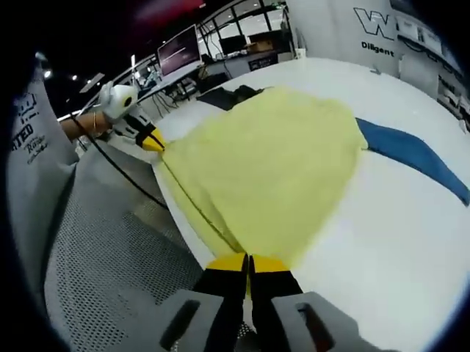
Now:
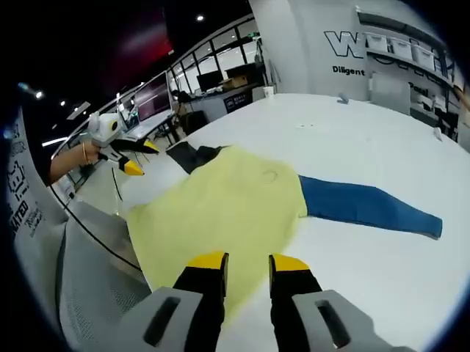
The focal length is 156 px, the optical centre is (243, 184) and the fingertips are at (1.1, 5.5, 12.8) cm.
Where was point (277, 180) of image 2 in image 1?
[332, 113]
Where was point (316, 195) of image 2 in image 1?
[374, 133]
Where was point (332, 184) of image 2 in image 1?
[384, 128]
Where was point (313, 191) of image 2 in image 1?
[369, 129]
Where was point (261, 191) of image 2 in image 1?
[317, 122]
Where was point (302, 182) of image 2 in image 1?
[357, 120]
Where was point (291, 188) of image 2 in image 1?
[348, 123]
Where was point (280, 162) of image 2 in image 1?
[333, 100]
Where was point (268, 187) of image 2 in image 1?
[323, 118]
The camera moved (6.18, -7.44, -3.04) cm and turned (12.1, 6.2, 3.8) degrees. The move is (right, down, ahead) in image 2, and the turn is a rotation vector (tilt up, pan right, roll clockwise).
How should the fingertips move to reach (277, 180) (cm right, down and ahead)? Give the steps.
Match in image 1: (332, 113)
Lens distortion: too large to triangulate
Depth by eye ≈ 30.3 cm
Right of the camera = (x - centre x) * depth / focal length = (277 - 243) * 30.3 / 156 = 6.6 cm
Down from the camera = (y - centre y) * depth / focal length = (180 - 184) * 30.3 / 156 = -0.8 cm
From the fingertips = (right, down, depth) - fingertips = (6.6, -0.8, 30.3) - (1.1, 5.5, 12.8) = (5.5, -6.3, 17.5) cm
Between the fingers? no
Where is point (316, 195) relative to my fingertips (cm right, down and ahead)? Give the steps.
Match in image 1: (374, 133)
Lens distortion: too large to triangulate
Depth by eye ≈ 24.8 cm
Right of the camera ≈ 12.7 cm
Down from the camera ≈ 2.0 cm
From the fingertips = (right, down, depth) - fingertips = (12.7, 2.0, 24.8) - (1.1, 5.5, 12.8) = (11.6, -3.5, 12.0) cm
Between the fingers? no
